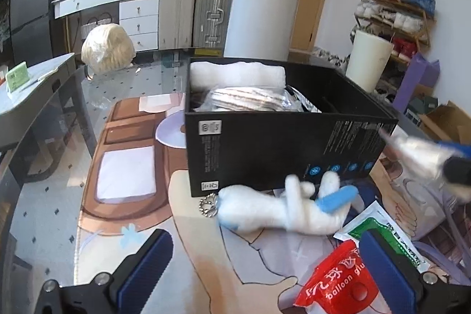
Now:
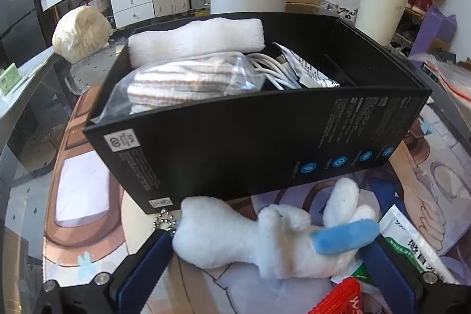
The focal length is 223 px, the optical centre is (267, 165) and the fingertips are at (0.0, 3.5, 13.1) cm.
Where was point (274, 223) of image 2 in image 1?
[298, 186]
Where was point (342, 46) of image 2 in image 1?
[337, 91]
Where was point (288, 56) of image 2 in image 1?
[299, 96]
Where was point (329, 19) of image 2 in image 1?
[327, 70]
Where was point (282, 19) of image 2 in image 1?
[296, 69]
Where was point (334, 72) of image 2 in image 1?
[330, 110]
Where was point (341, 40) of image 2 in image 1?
[336, 87]
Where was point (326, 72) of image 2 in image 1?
[324, 110]
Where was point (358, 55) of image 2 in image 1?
[349, 98]
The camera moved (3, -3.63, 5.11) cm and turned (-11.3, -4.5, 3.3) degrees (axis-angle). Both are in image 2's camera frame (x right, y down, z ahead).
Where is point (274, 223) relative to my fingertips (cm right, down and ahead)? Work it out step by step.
Same point in image 1: (298, 186)
Lens distortion: small
With the camera's turn undone = (298, 186) rotated by (11.3, 4.5, -3.3) degrees = (316, 139)
Disparity in y = 139 - 223 = -84 px
Pixels from centre = 139 - 165 = -26 px
Depth = (focal length * move down - pixels from centre * move ahead) / disparity = (223 * (-3.63) - (-26) * 5.11) / (-84) = (-809.49 - (-132.86)) / (-84) = -676.63 / (-84) = 8.1 cm
Right of the camera = (x - centre x) * depth / focal length = (274 - 267) * 8.1 / 223 = 0.3 cm
Down from the camera = (y - centre y) * depth / focal length = (223 - 165) * 8.1 / 223 = 2.1 cm
From the fingertips = (right, down, depth) - fingertips = (0.3, 2.1, 8.1) - (0.0, 3.5, 13.1) = (0.3, -1.4, -5.0) cm
Would the fingertips close on that exact spot? no
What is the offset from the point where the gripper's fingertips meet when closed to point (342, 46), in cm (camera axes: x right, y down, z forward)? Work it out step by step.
Same point in image 1: (337, 91)
Lens distortion: too large to triangulate
Estimated depth: about 16.5 cm
Right of the camera: about 6.6 cm
Down from the camera: about -10.3 cm
From the fingertips = (right, down, depth) - fingertips = (6.6, -10.3, 16.5) - (0.0, 3.5, 13.1) = (6.6, -13.8, 3.4) cm
Would the fingertips close on that exact spot? no
